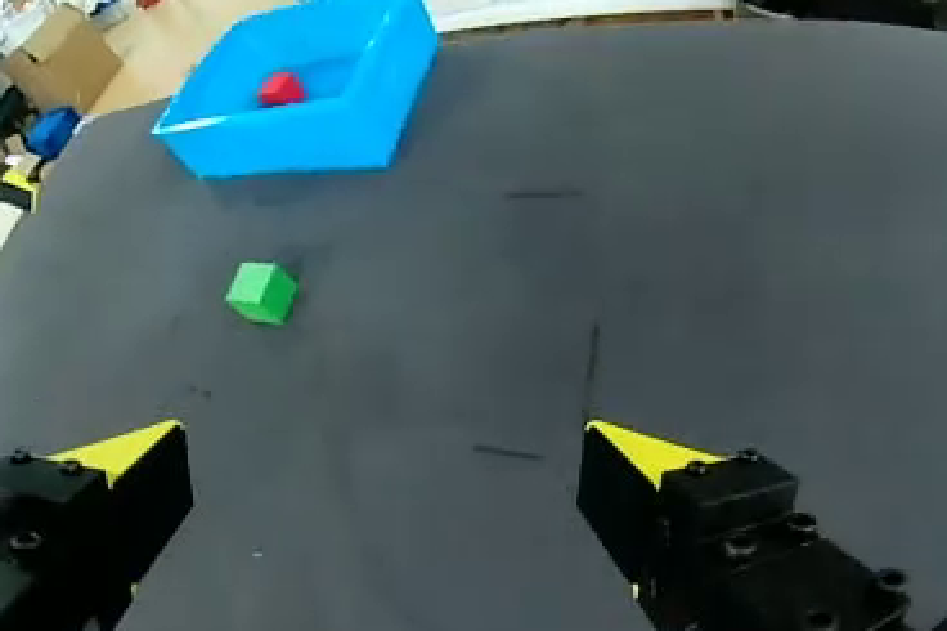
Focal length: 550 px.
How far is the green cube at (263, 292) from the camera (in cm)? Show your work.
Actual span ≈ 4.7 cm
Edge pixels: (229, 281), (295, 303)
Apparent span = √((295 - 229)² + (303 - 281)²) = 70 px
Depth = focal length × actual span / apparent span = 550 × 4.7 / 70 = 36.9 cm
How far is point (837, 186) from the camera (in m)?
0.243
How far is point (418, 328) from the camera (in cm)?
31.1
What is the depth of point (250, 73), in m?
0.546
